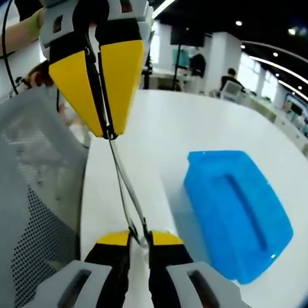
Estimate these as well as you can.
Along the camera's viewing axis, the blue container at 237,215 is 0.16 m out.
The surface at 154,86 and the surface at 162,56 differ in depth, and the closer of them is the surface at 154,86.
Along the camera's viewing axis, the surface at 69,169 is 0.19 m out.
